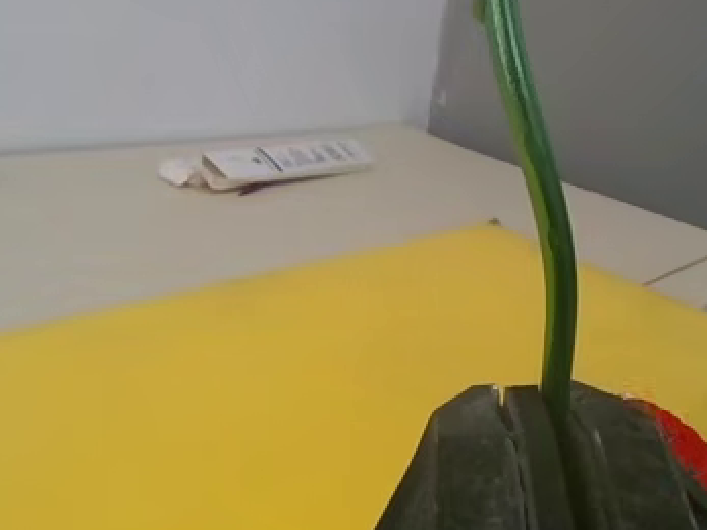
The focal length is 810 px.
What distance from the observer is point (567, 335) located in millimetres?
84

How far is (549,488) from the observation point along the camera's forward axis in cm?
6.6

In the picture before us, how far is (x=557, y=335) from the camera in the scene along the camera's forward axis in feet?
0.28

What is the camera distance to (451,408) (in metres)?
0.08

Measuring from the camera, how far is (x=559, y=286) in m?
0.08

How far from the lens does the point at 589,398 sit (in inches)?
3.07

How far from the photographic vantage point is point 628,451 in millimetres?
69
